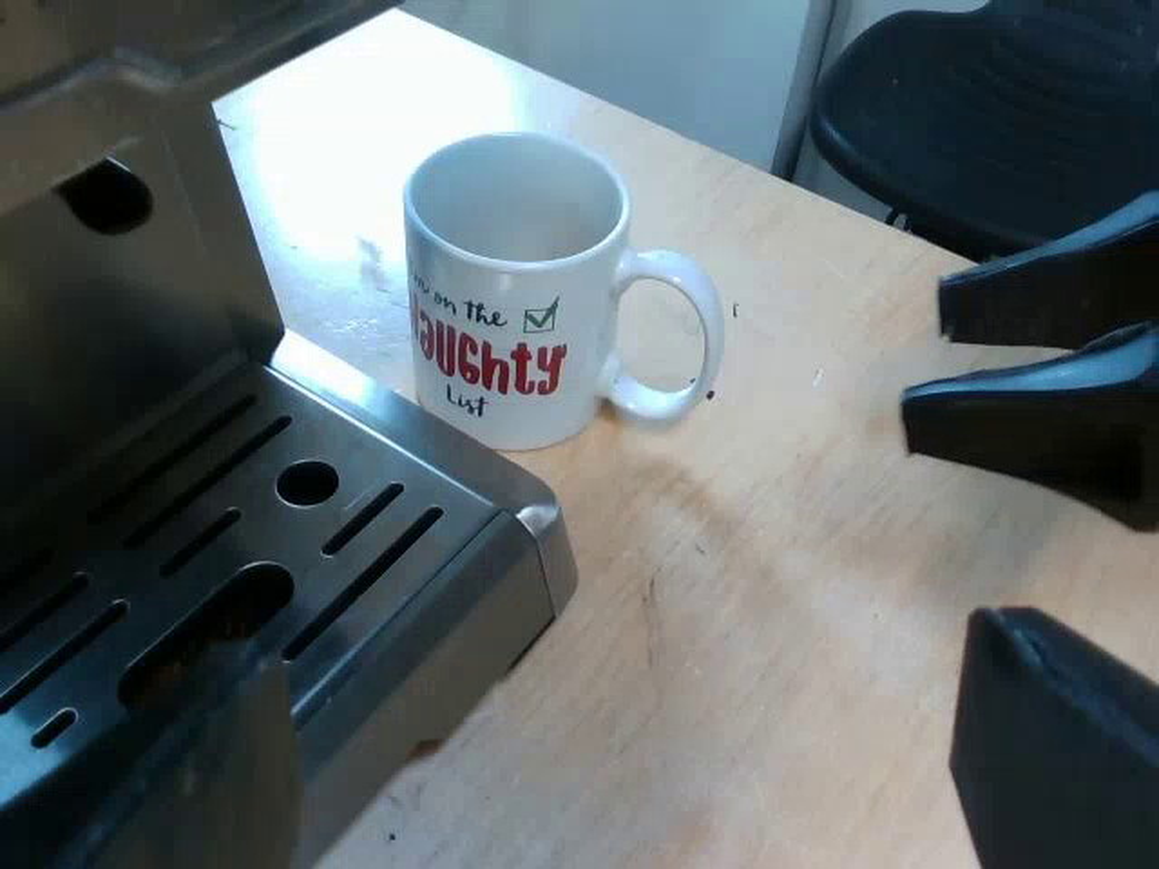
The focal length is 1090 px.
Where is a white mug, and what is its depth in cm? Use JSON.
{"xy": [517, 290], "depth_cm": 36.9}
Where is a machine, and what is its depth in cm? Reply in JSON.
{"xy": [109, 362], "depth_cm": 32.8}
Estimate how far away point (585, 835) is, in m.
0.335
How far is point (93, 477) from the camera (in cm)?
33.7
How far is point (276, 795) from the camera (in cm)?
11.1
